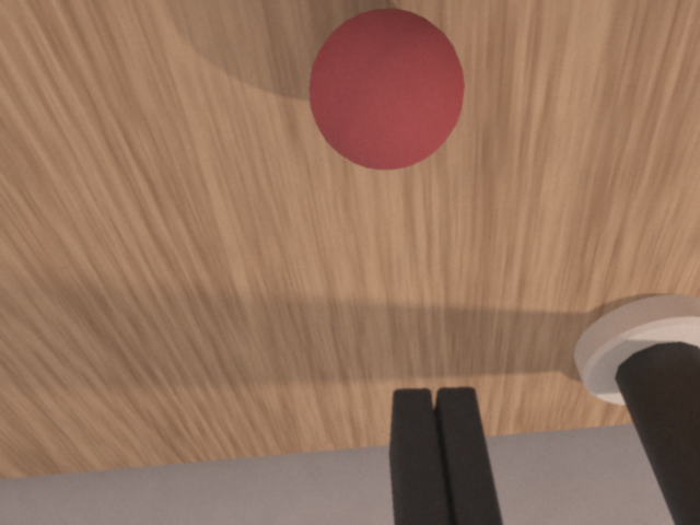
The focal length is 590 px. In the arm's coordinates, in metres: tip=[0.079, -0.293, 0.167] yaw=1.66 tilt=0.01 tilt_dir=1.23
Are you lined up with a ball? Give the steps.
Ball: pixel (386, 89)
Spot straight below the gripper: (386, 133)
Error right in the picture ≈ 0.000 m
Error up in the picture ≈ 0.014 m
Picture right, in the arm's axes = (cos(yaw), sin(yaw)) = (cos(1.66), sin(1.66)) = (-0.089, 0.996)
Picture up, in the arm's axes = (-sin(yaw), cos(yaw)) = (-0.996, -0.089)
Move = error right × picture right + error up × picture up = 0.000 × (-0.089, 0.996) + 0.014 × (-0.996, -0.089) = (-0.014, -0.001) m
New position = tip + move = (0.079, -0.293) + (-0.014, -0.001) = (0.065, -0.294) m
Distance to move = √((-0.014)² + (-0.001)²) = 0.014 m
Lined up (within 0.02 m)? 0.014 < 0.02, so yes
